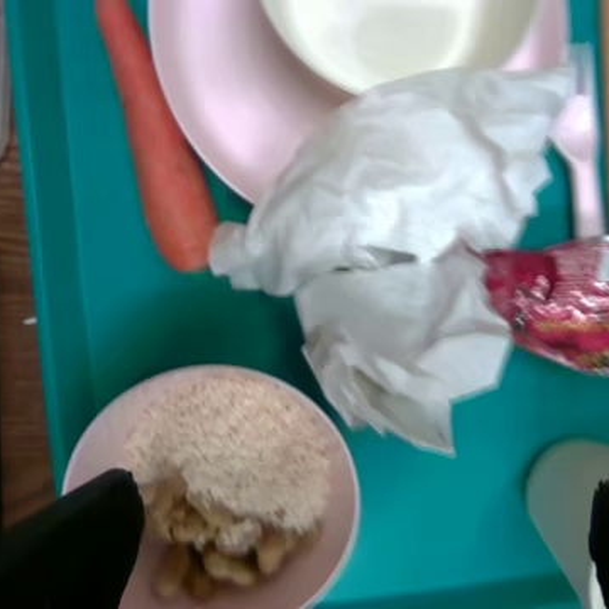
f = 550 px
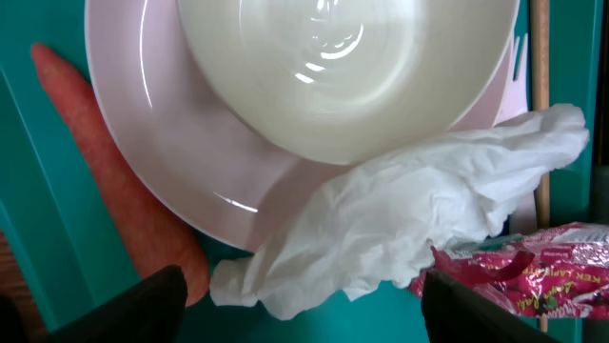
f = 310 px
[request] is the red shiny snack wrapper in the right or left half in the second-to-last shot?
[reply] Right.
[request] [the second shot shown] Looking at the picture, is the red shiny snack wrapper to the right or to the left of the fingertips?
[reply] Right.
